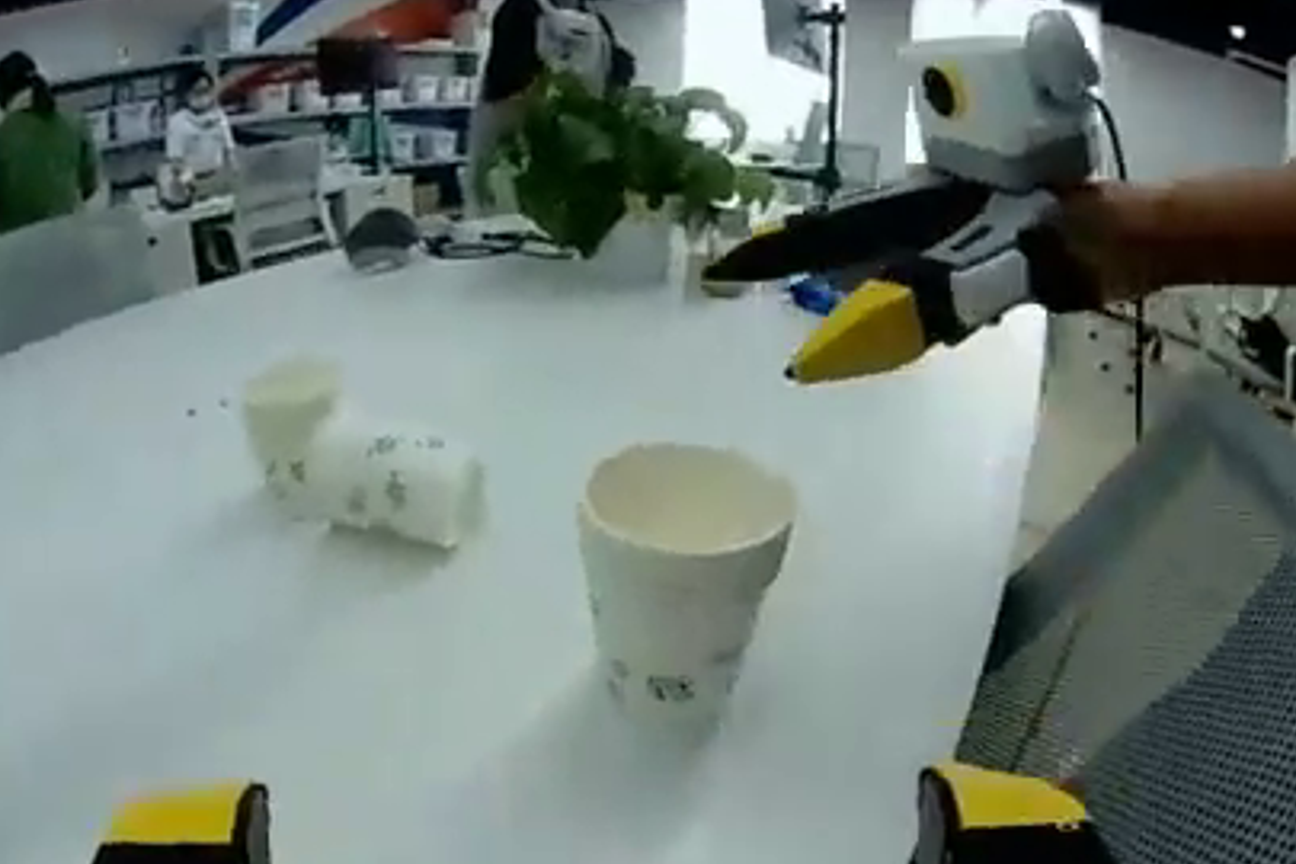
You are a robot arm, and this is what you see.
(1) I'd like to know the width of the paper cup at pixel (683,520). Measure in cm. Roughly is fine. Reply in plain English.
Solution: A grasp on the paper cup at pixel (683,520) requires a jaw opening of about 6 centimeters.
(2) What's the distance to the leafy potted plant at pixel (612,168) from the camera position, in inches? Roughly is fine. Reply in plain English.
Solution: Looking through the camera, the leafy potted plant at pixel (612,168) is about 31 inches away.
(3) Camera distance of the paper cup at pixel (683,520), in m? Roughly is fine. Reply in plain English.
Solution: The camera sees the paper cup at pixel (683,520) at a depth of 0.26 meters.
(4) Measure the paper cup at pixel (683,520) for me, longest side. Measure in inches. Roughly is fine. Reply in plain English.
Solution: At full length, the paper cup at pixel (683,520) measures close to 4 inches.
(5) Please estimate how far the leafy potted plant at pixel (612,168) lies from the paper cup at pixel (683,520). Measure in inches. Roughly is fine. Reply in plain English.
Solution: The direct distance between the leafy potted plant at pixel (612,168) and the paper cup at pixel (683,520) works out to 26 inches.
